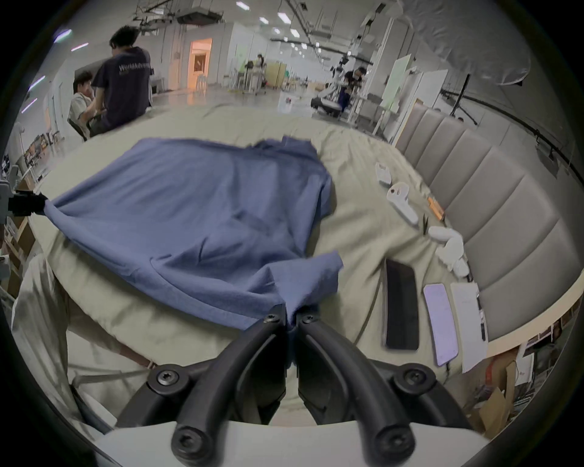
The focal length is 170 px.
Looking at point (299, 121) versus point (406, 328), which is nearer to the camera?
point (406, 328)

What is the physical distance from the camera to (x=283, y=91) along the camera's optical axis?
439.3 centimetres

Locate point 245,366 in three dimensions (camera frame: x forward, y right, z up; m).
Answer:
(0.054, -0.019, -0.053)

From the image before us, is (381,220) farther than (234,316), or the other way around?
(381,220)

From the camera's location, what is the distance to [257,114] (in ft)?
2.210

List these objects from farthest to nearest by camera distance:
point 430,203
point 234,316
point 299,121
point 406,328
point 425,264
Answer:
1. point 299,121
2. point 430,203
3. point 425,264
4. point 406,328
5. point 234,316

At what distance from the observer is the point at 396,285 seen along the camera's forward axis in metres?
0.244

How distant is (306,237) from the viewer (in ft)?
0.889

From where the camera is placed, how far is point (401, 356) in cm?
17.8

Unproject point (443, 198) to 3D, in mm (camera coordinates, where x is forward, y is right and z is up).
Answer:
(470, 558, 130)

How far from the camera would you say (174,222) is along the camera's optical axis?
23.6 cm

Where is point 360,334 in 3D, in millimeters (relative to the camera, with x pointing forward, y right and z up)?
(197, 93, -136)

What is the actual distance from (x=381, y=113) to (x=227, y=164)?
436.2cm

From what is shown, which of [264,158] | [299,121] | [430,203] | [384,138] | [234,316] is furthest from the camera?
[384,138]

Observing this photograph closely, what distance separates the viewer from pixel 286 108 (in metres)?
2.922

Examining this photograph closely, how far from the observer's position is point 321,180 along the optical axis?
1.249ft

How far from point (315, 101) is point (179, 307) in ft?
13.903

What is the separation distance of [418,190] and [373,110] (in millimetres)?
5034

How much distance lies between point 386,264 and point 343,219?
11.7 cm

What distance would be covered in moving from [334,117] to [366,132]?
0.798m

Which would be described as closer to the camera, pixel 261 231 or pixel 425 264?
pixel 261 231

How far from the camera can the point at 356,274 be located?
251 millimetres

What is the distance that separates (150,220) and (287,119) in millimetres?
727
